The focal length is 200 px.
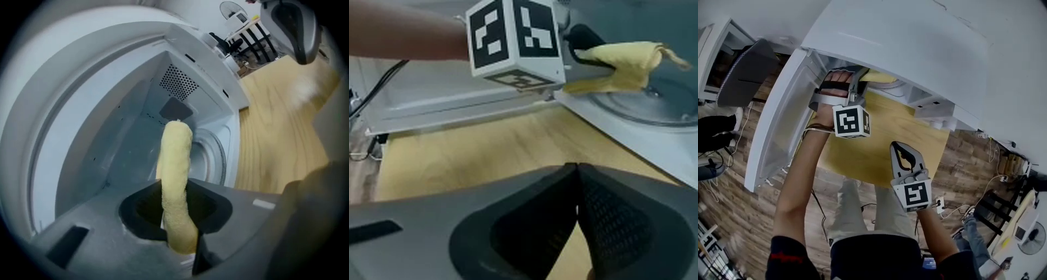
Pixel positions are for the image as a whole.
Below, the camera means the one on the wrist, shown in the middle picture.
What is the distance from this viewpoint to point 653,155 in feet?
0.712

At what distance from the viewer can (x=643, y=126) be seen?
241 mm

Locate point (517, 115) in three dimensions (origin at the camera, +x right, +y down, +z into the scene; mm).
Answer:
(-12, -46, 392)

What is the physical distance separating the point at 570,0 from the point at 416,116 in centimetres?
34.2

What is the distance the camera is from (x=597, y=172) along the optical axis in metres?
0.104

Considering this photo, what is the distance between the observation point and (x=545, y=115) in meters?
0.381

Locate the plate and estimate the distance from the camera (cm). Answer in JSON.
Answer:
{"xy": [661, 104], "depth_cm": 28.2}

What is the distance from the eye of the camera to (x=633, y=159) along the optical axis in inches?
10.07

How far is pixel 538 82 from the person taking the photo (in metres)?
0.175

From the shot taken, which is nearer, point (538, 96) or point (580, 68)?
point (580, 68)

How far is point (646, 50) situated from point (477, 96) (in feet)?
0.932

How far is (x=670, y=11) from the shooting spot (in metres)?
0.302

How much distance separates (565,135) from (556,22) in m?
0.195

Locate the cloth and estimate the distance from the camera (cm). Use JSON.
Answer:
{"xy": [626, 59], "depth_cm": 20.8}

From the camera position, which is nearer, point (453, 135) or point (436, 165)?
point (436, 165)

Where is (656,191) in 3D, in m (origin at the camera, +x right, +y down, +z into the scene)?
(0.054, 0.026, 0.078)

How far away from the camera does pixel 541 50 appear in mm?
155

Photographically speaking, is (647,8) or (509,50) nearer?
(509,50)
